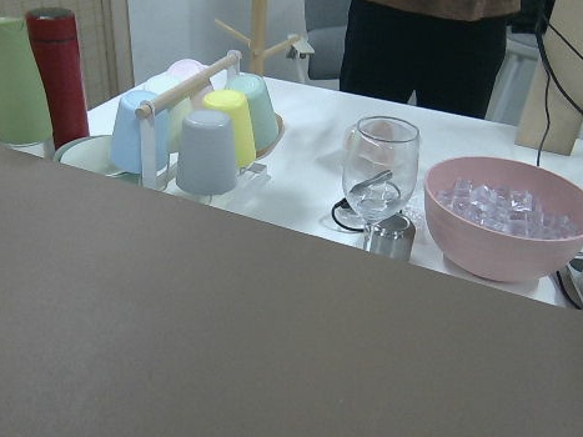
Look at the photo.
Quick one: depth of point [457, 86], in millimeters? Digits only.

1400

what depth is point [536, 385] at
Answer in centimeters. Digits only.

43.4

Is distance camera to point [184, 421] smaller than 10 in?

no

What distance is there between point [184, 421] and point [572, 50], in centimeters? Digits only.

87.1

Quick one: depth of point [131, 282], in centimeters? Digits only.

49.5

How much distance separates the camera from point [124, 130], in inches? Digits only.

27.0

